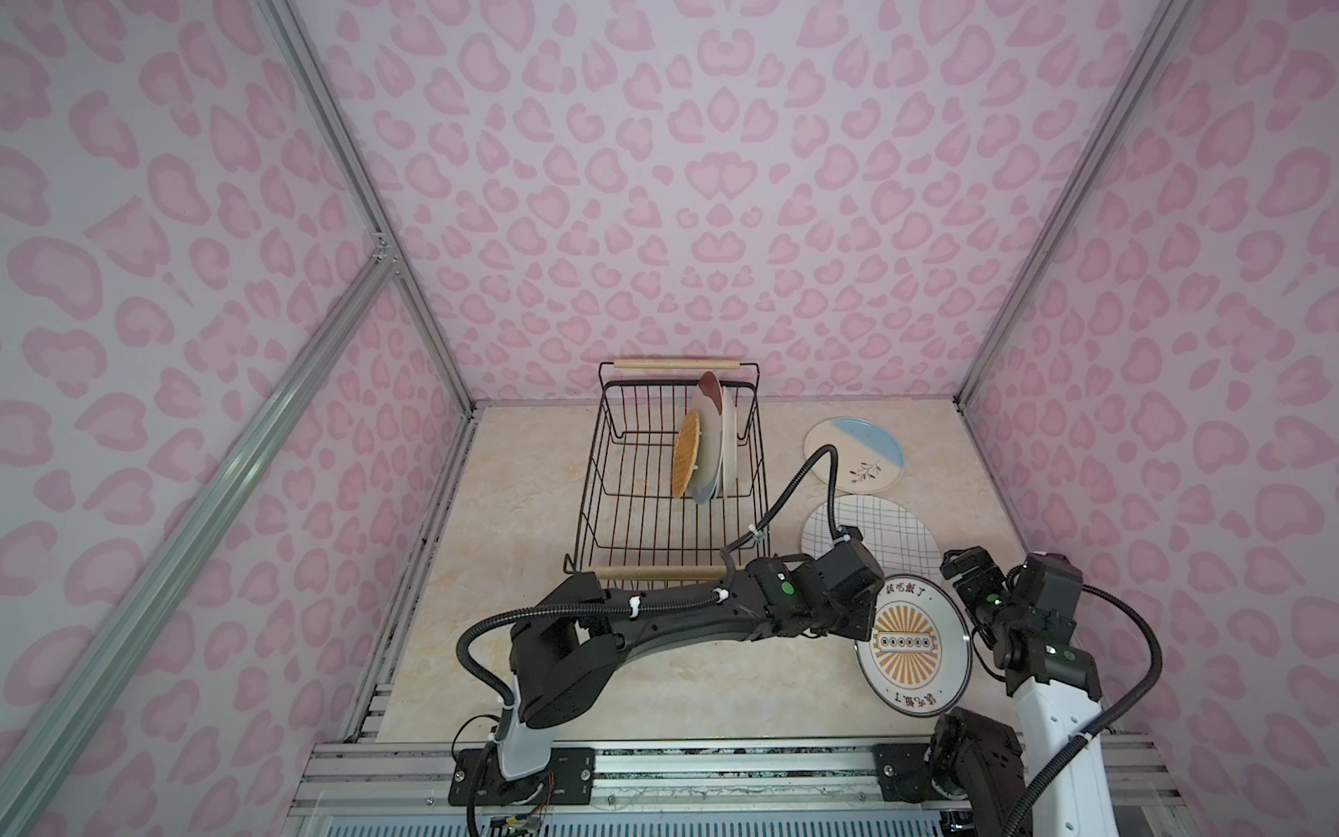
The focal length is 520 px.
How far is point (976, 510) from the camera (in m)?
1.04
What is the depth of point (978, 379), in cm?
120.0
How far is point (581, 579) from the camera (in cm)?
48.4
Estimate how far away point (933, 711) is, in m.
0.75
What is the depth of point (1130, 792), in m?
0.74
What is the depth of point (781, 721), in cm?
79.8
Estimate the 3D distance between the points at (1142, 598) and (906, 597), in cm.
35.3
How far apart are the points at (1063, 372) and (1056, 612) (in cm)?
56.5
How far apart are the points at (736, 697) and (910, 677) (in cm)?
26.3
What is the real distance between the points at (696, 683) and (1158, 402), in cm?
81.6
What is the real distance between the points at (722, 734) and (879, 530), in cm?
46.9
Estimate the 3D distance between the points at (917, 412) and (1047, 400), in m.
0.27
